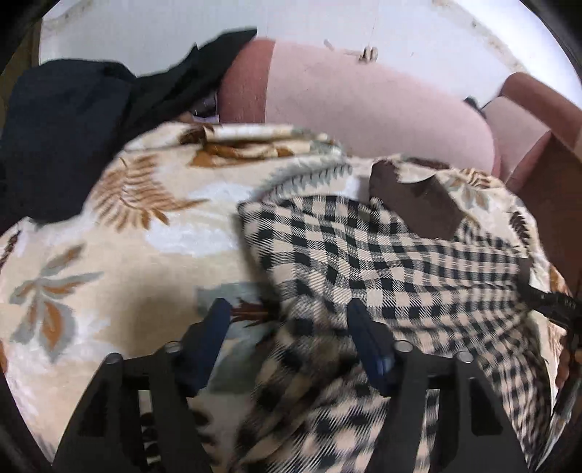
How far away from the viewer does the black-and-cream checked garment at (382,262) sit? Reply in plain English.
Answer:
It's roughly 8.2 in from the lens.
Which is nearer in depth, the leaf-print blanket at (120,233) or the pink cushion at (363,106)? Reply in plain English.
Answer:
The leaf-print blanket sits closer.
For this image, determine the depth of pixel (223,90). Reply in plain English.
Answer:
Roughly 13.5 in.
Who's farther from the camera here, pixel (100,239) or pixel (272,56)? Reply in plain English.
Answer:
The farther one is pixel (272,56).
